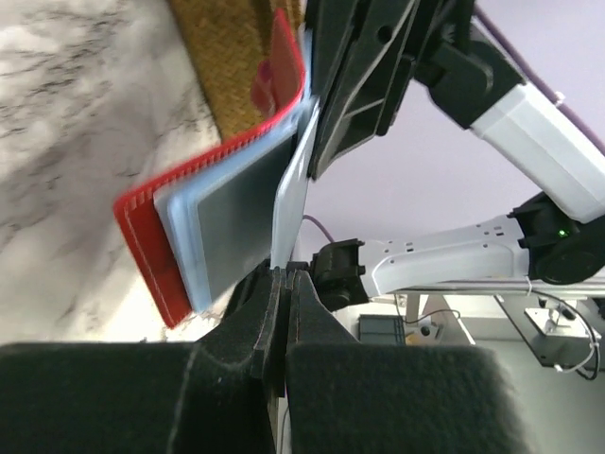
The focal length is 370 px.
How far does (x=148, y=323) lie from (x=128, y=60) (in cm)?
17.1

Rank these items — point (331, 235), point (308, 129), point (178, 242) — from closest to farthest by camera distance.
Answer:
1. point (178, 242)
2. point (308, 129)
3. point (331, 235)

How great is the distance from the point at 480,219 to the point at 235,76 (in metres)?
0.65

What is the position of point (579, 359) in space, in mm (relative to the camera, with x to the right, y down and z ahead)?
(547, 256, 730)

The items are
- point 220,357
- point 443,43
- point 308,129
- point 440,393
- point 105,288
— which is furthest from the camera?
point 443,43

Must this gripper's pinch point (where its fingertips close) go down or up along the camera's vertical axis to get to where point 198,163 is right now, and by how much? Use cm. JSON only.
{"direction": "up", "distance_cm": 4.2}

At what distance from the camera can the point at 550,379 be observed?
118.21 inches

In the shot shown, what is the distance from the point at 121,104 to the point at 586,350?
92.9cm

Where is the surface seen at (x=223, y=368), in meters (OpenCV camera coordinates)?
(-0.009, 0.016, 0.042)

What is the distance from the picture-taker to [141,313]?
0.24 m

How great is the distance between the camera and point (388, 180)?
0.76m

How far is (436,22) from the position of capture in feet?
0.82

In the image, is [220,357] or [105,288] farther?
[105,288]

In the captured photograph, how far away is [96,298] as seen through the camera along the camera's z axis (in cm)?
20.0

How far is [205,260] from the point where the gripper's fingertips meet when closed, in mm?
35

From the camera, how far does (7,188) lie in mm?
148

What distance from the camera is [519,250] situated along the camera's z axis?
413mm

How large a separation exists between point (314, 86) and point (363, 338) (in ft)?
9.64

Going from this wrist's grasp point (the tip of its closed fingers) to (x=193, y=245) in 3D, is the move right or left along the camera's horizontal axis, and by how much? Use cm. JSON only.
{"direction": "left", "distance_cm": 3.5}

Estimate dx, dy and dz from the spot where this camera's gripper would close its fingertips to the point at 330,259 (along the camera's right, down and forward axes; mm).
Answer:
(40, 19, 352)

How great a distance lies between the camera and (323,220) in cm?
83.2

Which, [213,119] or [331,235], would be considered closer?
[213,119]

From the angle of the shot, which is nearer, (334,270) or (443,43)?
(443,43)

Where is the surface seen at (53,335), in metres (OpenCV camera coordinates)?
(-0.118, 0.048, 0.171)

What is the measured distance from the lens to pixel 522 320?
2.932 feet

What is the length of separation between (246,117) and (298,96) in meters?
0.21

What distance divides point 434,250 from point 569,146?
0.18 m
